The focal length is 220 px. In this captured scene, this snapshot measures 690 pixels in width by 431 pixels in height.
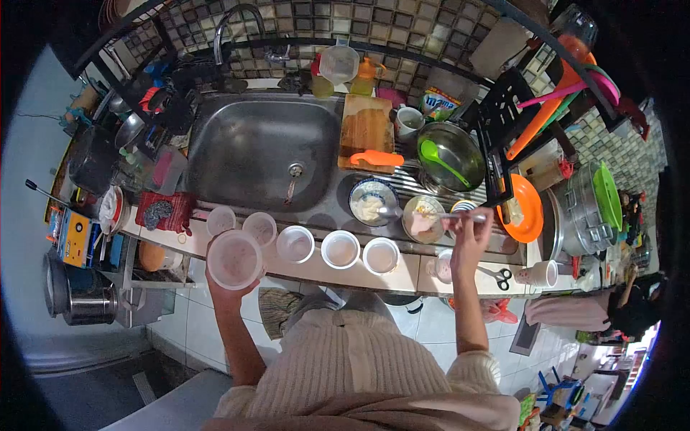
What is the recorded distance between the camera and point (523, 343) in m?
1.18

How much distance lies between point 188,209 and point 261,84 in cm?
46.2

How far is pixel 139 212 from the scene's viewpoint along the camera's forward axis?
1.531ft

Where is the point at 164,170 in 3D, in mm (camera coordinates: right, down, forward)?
(-484, -146, 473)

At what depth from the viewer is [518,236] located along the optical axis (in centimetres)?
50.7

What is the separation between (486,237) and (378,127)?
0.37 meters

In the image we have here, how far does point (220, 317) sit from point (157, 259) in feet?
3.99

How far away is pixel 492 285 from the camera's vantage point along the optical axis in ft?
1.55

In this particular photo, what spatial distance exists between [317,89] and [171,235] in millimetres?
598

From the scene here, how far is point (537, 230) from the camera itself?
0.49 metres

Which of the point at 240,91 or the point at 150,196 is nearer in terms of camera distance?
the point at 150,196

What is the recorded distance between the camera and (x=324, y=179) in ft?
2.26

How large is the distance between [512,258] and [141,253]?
1.78m

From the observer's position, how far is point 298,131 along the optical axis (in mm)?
690

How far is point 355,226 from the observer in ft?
1.75

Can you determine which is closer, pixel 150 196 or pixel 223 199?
pixel 150 196

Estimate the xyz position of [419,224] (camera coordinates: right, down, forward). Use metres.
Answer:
(0.198, 0.006, 0.504)

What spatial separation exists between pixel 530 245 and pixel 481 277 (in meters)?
0.26

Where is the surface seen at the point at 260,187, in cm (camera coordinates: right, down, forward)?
(-24.3, -11.1, 67.3)

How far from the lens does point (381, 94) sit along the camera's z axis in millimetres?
597
